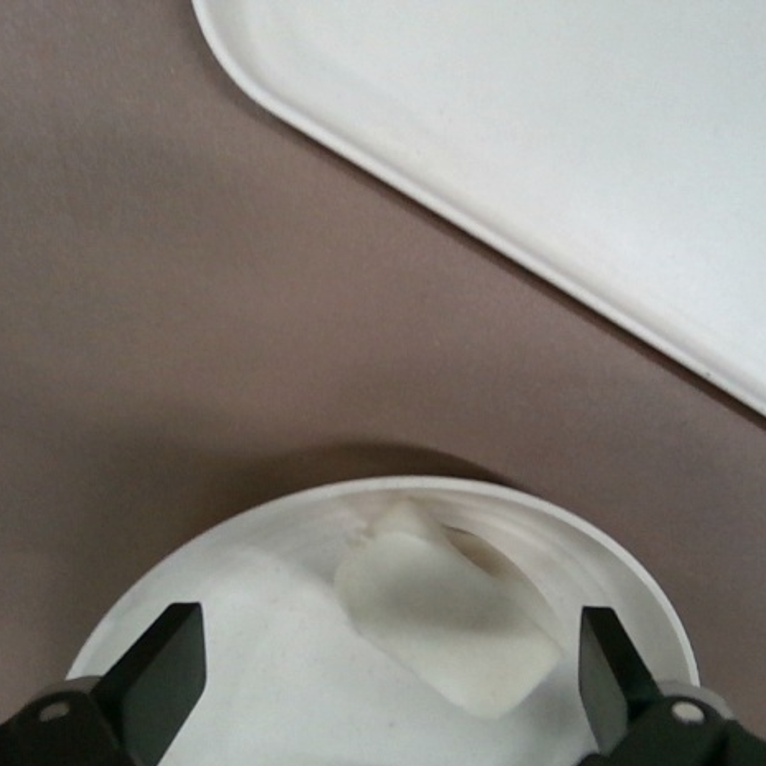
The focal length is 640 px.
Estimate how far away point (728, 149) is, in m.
0.178
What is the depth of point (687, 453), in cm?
20.5
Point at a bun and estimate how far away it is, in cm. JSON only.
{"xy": [443, 618], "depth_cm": 17.5}
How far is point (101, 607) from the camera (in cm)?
19.1
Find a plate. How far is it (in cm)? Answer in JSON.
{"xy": [295, 725], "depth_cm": 20.4}
